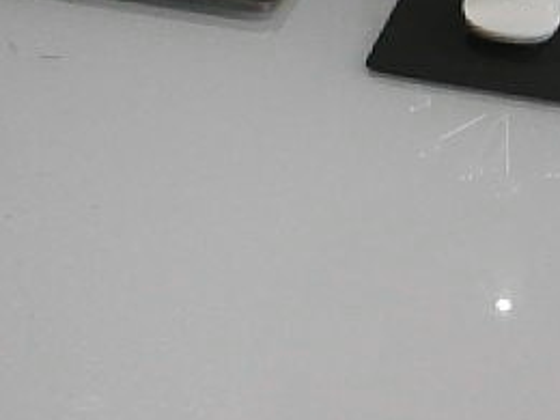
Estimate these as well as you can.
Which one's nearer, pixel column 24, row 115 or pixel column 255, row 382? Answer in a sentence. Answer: Pixel column 255, row 382 is the nearer one.
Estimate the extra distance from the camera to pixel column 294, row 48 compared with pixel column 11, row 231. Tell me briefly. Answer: by 16.4cm
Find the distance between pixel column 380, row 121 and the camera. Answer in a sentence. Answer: It's roughly 52.3cm from the lens.
